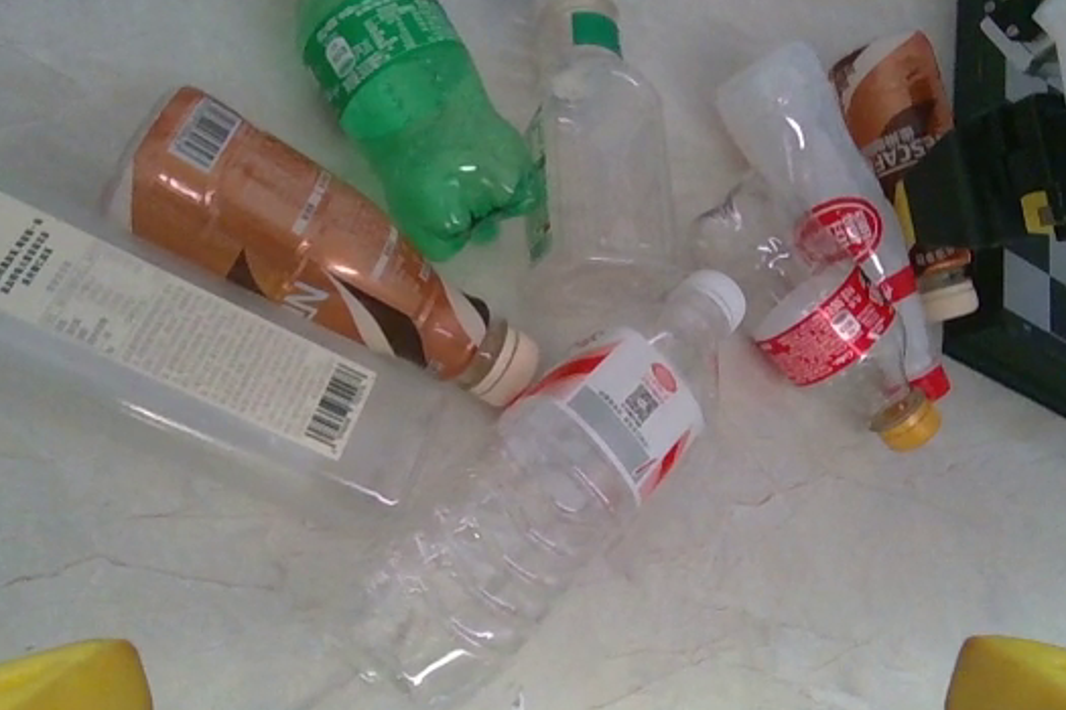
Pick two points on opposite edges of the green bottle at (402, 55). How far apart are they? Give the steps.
Physical span ≈ 5.8 cm
Edges: (328, 99), (453, 26)
Apparent span = √((453 - 328)² + (99 - 26)²) = 145 px
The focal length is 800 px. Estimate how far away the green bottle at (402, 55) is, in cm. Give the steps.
Distance from the camera = focal length · physical span / apparent span = 800 · 5.8 / 145 = 32.0 cm
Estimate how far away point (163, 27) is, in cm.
32.9
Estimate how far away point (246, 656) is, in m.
0.279
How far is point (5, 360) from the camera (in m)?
0.272
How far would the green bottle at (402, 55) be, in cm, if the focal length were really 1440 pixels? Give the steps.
Distance from the camera = focal length · physical span / apparent span = 1440 · 5.8 / 145 = 57.6 cm
